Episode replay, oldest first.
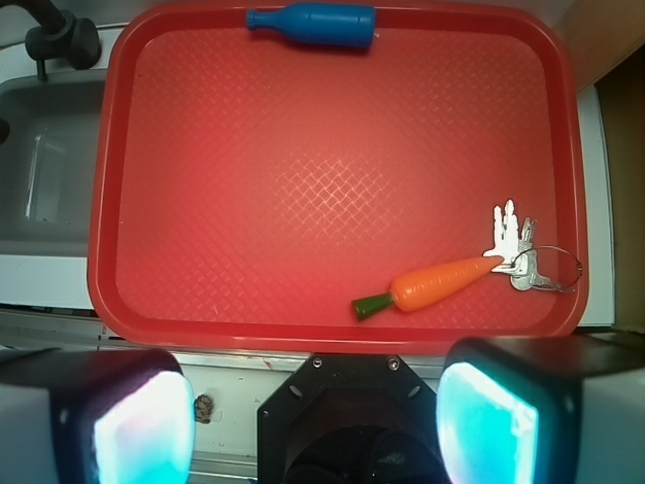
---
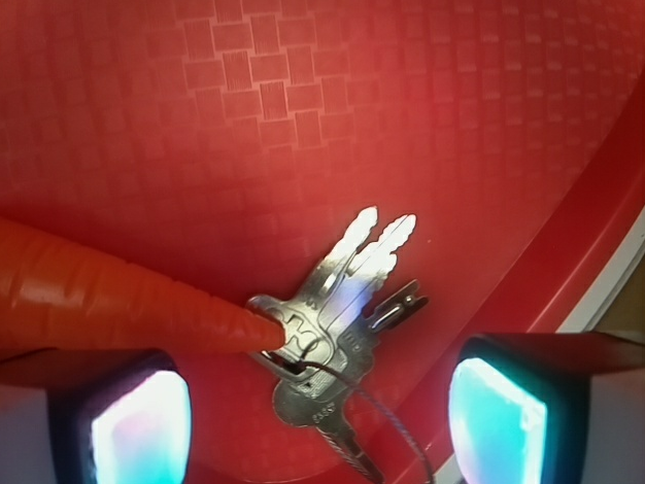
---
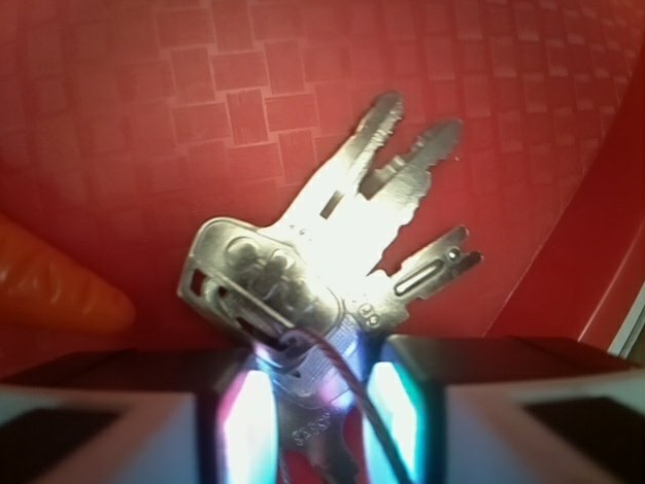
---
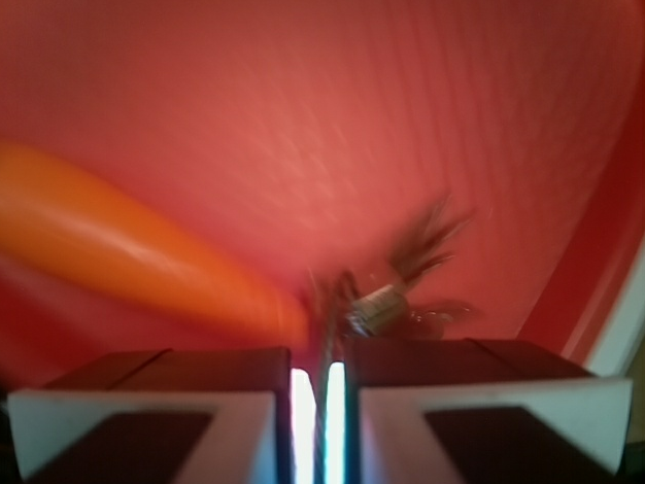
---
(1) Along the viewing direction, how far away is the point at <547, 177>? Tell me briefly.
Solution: 13.7 cm, roughly.
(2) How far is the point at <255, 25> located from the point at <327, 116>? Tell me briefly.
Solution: 3.9 cm or so.
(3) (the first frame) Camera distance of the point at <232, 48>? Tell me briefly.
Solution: I'd say 30.5 cm.
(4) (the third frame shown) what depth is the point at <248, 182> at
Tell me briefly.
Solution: The depth is 6.4 cm.
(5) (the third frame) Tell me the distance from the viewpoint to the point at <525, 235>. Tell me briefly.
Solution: Approximately 8.4 cm.
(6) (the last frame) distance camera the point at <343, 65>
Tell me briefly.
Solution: Roughly 11.8 cm.
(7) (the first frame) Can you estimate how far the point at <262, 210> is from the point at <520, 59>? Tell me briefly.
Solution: Around 27.7 cm, point to point.
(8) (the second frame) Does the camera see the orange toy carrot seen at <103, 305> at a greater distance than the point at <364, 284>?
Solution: No.
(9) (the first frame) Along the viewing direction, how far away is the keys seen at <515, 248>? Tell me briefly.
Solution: 28.8 cm or so.
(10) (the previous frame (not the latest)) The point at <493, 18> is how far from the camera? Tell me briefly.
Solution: I'd say 7.5 cm.
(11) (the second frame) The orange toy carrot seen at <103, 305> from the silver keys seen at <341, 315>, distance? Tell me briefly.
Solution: Estimated: 6.4 cm.
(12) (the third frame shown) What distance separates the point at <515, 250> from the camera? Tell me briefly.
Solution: The camera is 8.4 cm from the point at <515, 250>.
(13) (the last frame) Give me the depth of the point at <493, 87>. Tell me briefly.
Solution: 13.0 cm, roughly.
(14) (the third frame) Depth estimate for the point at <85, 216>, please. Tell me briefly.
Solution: Its depth is about 5.6 cm.
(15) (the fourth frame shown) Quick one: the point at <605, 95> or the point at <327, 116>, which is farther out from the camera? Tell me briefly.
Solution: the point at <605, 95>
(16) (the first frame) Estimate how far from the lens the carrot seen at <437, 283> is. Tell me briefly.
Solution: Its depth is about 27.1 cm.
